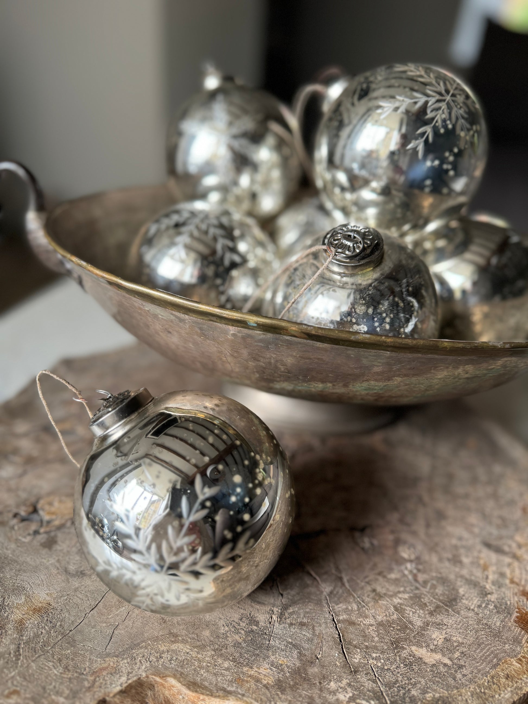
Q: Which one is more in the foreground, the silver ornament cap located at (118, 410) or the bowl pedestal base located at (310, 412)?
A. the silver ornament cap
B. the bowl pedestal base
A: A. the silver ornament cap
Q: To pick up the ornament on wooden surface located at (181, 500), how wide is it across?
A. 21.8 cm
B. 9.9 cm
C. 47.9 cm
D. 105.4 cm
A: B. 9.9 cm
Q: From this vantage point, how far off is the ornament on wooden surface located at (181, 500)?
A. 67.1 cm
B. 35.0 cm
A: B. 35.0 cm
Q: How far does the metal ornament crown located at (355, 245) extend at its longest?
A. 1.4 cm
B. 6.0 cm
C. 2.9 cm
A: C. 2.9 cm
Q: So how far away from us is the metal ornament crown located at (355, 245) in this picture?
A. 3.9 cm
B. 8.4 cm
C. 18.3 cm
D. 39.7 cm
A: D. 39.7 cm
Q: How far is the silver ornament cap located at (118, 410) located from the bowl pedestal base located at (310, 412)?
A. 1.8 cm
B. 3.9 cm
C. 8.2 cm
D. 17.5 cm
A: D. 17.5 cm
